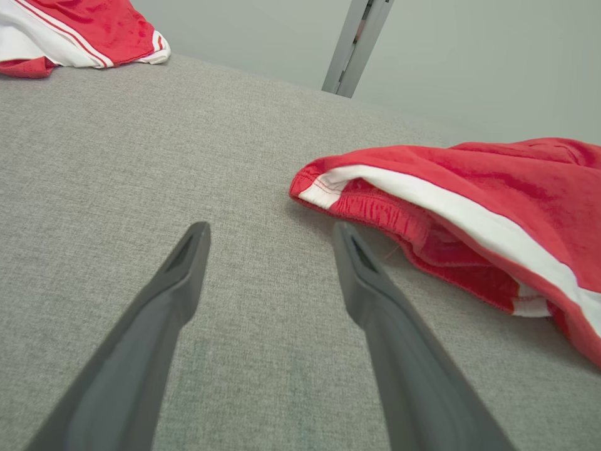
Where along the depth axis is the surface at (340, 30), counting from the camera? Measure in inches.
24.7 inches
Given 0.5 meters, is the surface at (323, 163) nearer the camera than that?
yes
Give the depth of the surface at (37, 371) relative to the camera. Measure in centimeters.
11.3 centimeters
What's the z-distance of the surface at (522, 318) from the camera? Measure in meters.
0.214 meters
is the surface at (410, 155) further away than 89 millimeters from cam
yes
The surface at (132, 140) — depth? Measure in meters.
0.213 meters
